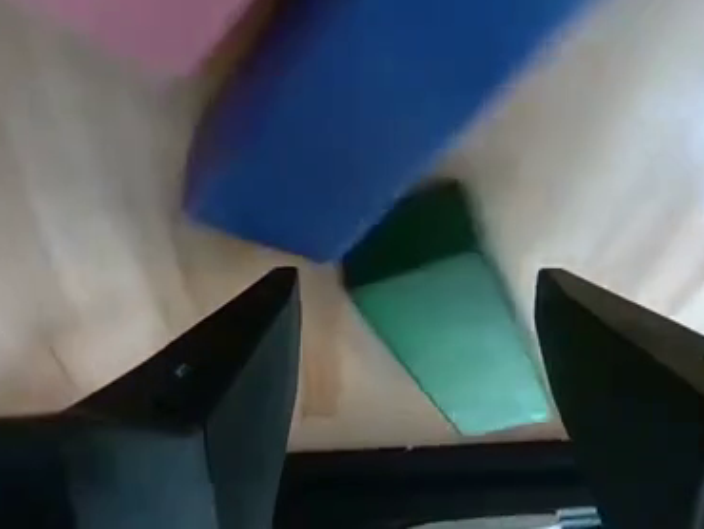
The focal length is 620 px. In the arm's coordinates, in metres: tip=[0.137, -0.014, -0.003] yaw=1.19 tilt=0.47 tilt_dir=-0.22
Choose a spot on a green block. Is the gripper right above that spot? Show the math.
Green block: pixel (421, 274)
Where the gripper would land: (438, 291)
Offset right in the image ≈ -0.004 m
Offset up in the image ≈ 0.006 m
Image right, in the arm's axes = (cos(yaw), sin(yaw)) = (cos(1.19), sin(1.19)) = (0.372, 0.928)
Image up, in the arm's axes = (-sin(yaw), cos(yaw)) = (-0.928, 0.372)
Move = offset right × image right + offset up × image up = -0.004 × (0.372, 0.928) + 0.006 × (-0.928, 0.372) = (-0.007, -0.001) m
Target = tip + move = (0.137, -0.014) + (-0.007, -0.001) = (0.130, -0.015) m
Length of the move = √((-0.007)² + (-0.001)²) = 0.007 m
Lined up (within 0.02 m)? 0.007 < 0.02, so yes
